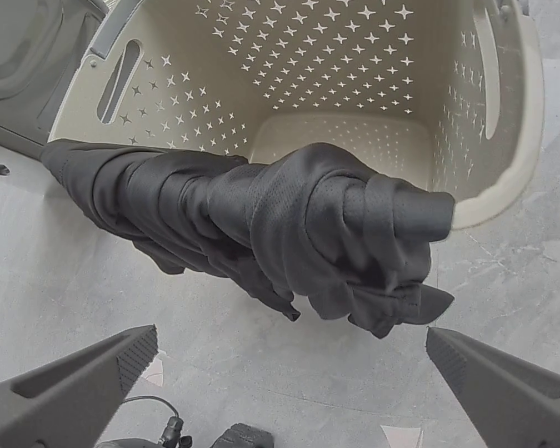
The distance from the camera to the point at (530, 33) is 3.5 inches.
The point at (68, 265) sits 29.7 inches from the camera.
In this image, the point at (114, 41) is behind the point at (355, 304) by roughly 3.9 inches.
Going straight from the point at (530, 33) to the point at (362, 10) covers 8.5 inches.
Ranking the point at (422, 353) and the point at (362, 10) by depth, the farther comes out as the point at (422, 353).
